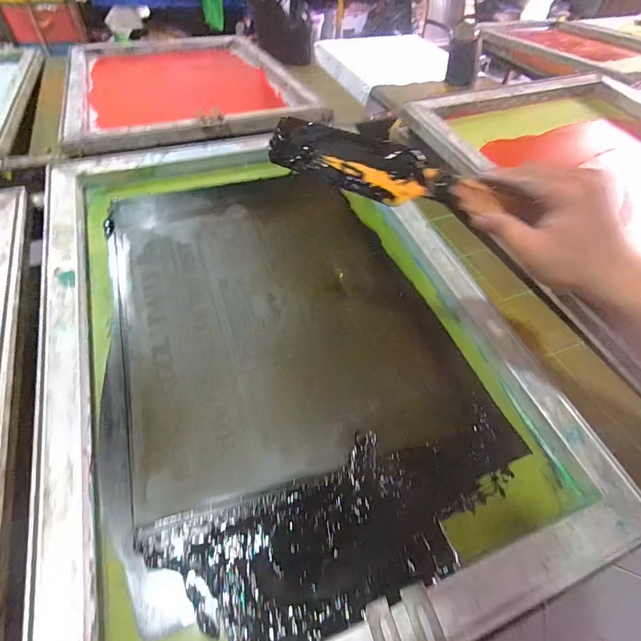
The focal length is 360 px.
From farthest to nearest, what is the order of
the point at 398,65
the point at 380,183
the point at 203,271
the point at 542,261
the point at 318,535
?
the point at 398,65, the point at 203,271, the point at 318,535, the point at 380,183, the point at 542,261

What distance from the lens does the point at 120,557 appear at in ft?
1.015

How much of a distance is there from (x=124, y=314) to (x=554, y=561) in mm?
514

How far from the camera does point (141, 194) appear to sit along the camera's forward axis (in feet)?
1.920

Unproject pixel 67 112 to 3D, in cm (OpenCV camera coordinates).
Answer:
(-50.7, -41.7, 72.1)

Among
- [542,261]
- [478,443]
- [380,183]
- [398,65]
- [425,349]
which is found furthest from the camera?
[398,65]

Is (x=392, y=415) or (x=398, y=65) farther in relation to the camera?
(x=398, y=65)

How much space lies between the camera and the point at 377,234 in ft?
1.850

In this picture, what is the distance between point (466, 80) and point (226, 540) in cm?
89.2

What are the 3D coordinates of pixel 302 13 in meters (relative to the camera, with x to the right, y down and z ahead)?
(-0.050, -0.870, 1.020)

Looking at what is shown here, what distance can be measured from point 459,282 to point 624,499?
0.284 meters

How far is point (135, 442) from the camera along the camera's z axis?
1.187ft

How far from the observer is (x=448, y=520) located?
1.125 feet

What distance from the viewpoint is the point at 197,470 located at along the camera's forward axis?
354mm

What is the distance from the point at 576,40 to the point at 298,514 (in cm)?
204.4

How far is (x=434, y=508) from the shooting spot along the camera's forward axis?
348 mm

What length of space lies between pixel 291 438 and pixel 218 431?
77 millimetres

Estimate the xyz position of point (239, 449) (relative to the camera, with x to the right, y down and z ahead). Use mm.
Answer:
(-84, 133, 371)

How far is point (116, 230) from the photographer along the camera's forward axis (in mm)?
533

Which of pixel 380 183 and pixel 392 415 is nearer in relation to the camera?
pixel 380 183

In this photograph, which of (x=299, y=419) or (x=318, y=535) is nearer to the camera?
(x=318, y=535)

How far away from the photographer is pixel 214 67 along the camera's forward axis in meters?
1.068

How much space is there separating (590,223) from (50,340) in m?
0.509
